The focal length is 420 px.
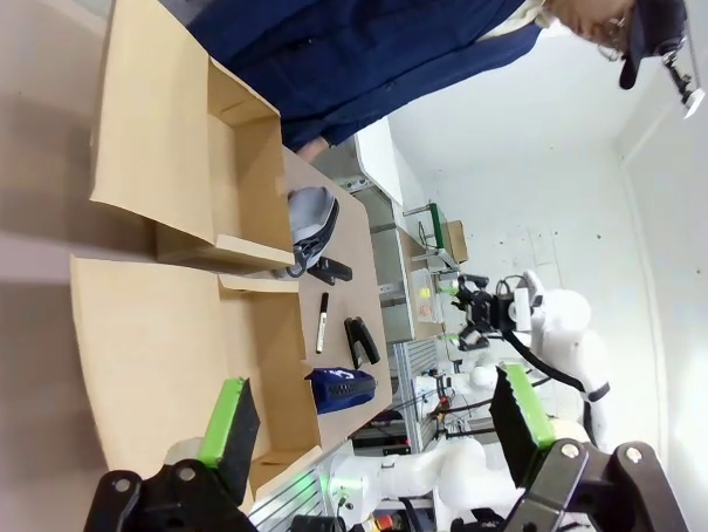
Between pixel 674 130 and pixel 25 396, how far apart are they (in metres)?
3.14

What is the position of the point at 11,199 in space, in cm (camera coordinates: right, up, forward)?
(-29.1, 5.8, 27.4)

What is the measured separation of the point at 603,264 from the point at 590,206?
1.556 ft

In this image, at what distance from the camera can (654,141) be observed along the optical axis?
2.38 m

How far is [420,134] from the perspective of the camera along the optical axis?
305.8 centimetres

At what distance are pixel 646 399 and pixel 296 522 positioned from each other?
9.984 feet

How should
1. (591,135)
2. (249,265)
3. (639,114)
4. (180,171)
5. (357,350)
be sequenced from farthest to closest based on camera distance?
1. (591,135)
2. (639,114)
3. (357,350)
4. (249,265)
5. (180,171)

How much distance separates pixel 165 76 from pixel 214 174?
0.721 feet

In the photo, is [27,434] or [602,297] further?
[602,297]

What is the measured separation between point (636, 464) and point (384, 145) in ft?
5.68

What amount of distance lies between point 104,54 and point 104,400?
245 mm

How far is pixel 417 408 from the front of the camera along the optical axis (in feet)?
6.73

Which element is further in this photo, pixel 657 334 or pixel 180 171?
pixel 657 334

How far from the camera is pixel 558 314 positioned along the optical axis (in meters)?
0.76

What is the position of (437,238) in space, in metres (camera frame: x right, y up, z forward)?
(0.417, 0.139, 2.105)

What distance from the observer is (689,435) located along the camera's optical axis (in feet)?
6.98

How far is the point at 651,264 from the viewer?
2.72 meters

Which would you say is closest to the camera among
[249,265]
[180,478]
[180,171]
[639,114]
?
[180,478]

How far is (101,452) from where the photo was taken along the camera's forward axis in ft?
1.05

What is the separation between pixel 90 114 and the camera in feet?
1.20

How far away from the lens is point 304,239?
0.70 metres

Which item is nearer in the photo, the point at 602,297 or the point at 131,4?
the point at 131,4

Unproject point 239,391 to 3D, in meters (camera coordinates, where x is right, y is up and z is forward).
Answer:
(-0.037, -0.040, 0.128)
